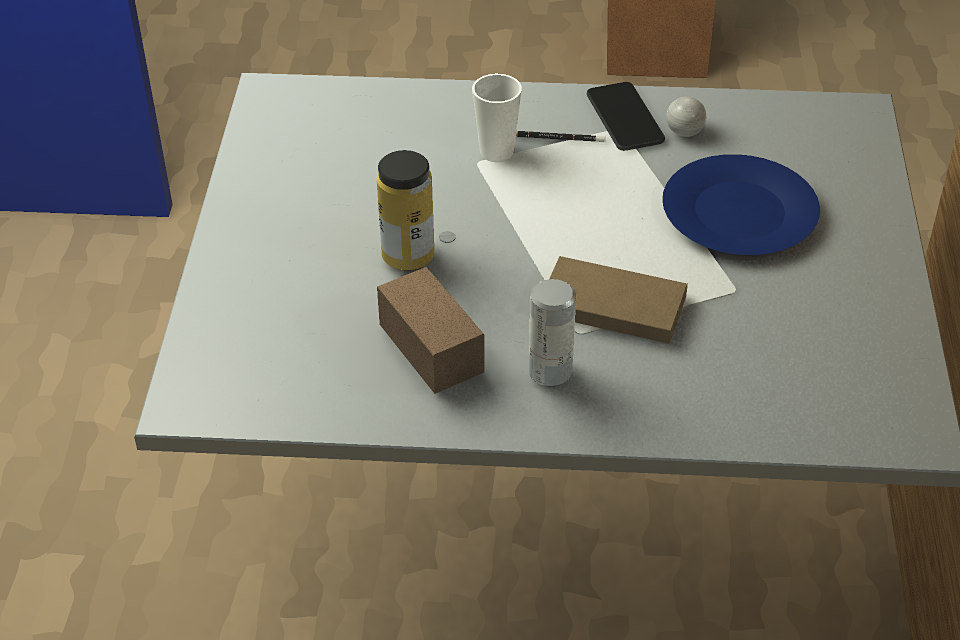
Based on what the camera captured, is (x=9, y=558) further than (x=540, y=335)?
Yes

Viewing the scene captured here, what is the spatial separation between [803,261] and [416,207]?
20.18 inches

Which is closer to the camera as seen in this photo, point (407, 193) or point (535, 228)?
point (407, 193)

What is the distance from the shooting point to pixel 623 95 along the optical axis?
7.569 ft

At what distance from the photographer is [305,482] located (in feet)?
9.173

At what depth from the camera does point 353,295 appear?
202.0 centimetres

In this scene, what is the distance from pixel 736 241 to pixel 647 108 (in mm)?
308

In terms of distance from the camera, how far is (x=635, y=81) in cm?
365.4

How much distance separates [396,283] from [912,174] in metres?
1.814

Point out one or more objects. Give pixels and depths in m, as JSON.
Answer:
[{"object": "cup", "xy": [496, 115], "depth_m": 2.144}, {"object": "box", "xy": [431, 329], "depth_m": 1.879}]

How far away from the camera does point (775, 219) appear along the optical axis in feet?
6.930

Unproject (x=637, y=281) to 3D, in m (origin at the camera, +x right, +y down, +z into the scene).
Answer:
(0.199, -0.049, 1.998)

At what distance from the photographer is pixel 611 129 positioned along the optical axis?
2.249 metres

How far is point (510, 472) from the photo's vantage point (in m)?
2.809

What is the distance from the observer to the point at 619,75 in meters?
3.672

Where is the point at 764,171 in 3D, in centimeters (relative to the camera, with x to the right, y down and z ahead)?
(39.1, -20.4, 217.3)

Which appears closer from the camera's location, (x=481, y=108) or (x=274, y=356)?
(x=274, y=356)

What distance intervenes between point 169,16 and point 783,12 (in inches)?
59.03
